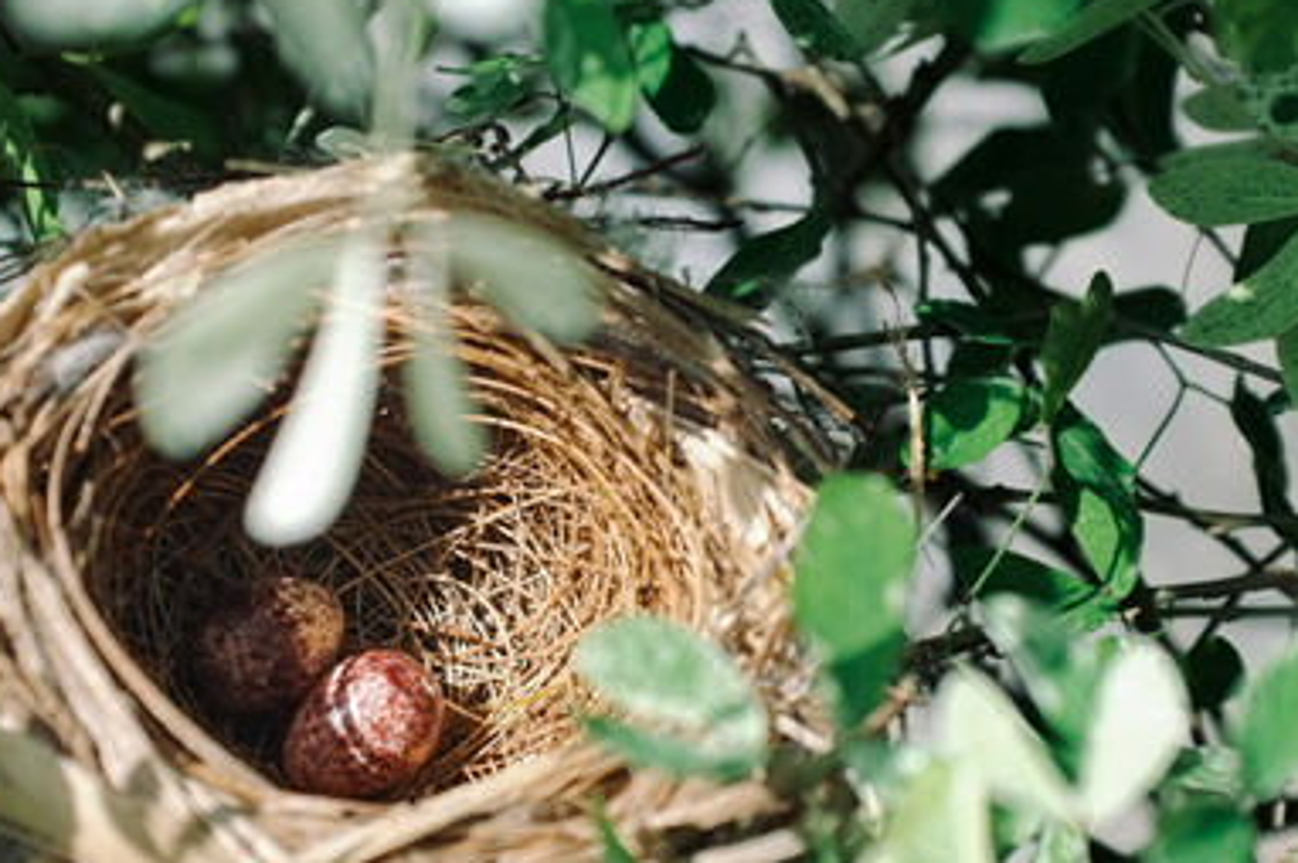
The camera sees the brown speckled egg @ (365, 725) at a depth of 0.369 m.
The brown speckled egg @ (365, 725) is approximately 0.018 m in width.
